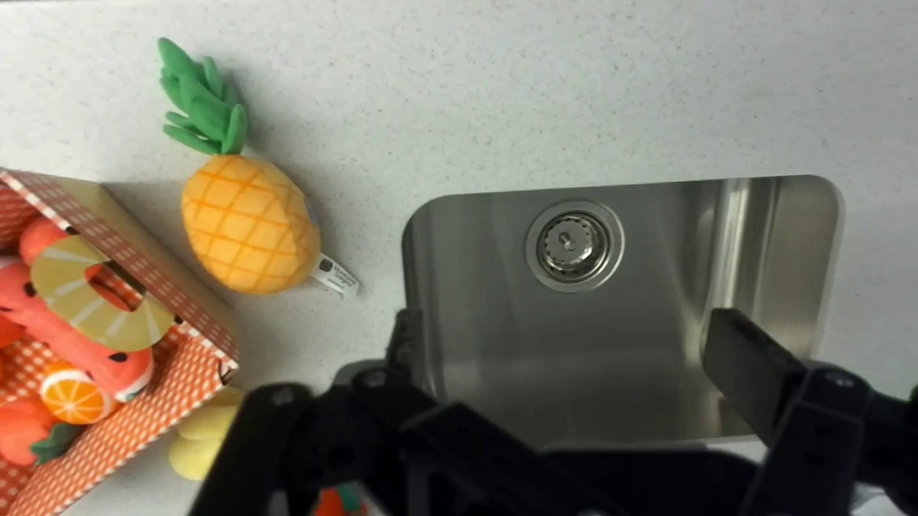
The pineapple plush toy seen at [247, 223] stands 7.8 cm high.
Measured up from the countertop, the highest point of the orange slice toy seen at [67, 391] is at 5.0 cm.
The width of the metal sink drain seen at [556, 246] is 9.3 cm.
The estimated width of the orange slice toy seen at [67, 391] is 5.2 cm.
